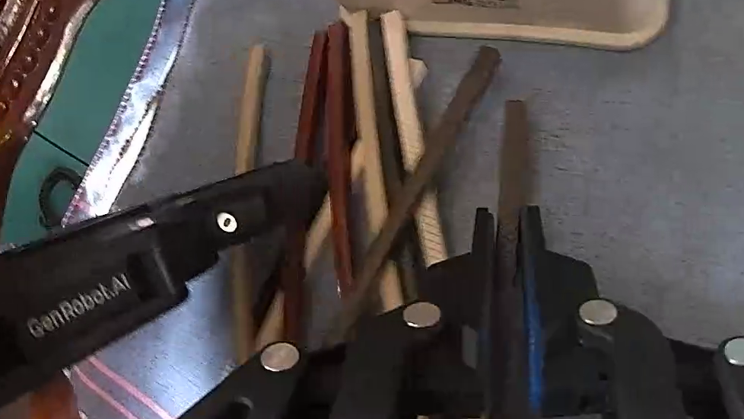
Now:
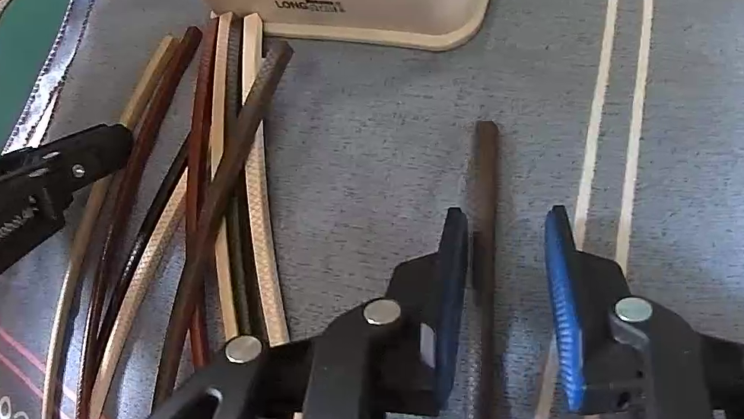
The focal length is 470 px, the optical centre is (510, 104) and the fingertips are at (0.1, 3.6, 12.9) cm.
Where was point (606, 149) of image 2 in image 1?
out of view
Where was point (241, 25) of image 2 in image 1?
[380, 24]
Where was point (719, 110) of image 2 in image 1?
out of view
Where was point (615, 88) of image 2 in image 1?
out of view
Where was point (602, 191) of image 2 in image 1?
out of view
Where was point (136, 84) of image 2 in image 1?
[247, 92]
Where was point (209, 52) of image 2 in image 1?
[347, 54]
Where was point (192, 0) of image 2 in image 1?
out of view
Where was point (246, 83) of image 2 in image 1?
[399, 89]
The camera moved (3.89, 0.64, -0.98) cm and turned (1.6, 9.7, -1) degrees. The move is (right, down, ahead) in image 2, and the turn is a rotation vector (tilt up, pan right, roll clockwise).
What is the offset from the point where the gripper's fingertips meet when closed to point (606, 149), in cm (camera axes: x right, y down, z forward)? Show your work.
Match in image 1: out of view, so can't triangulate
Depth ≈ 14.3 cm
Right of the camera = (x - centre x) · depth / focal length = (606 - 510) · 14.3 / 470 = 2.9 cm
Down from the camera = (y - centre y) · depth / focal length = (149 - 104) · 14.3 / 470 = 1.4 cm
From the fingertips = (right, down, depth) - fingertips = (2.9, 1.4, 14.3) - (0.1, 3.6, 12.9) = (2.8, -2.2, 1.4) cm
If I closed now, would that point be between the fingertips? no
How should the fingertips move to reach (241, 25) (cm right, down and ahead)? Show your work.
Match in image 1: (380, 24)
Lens distortion: too large to triangulate
Depth ≈ 18.1 cm
Right of the camera ≈ -11.9 cm
Down from the camera ≈ -3.5 cm
From the fingertips = (right, down, depth) - fingertips = (-11.9, -3.5, 18.1) - (0.1, 3.6, 12.9) = (-12.0, -7.1, 5.2) cm
If I closed now, would that point be between the fingertips? no
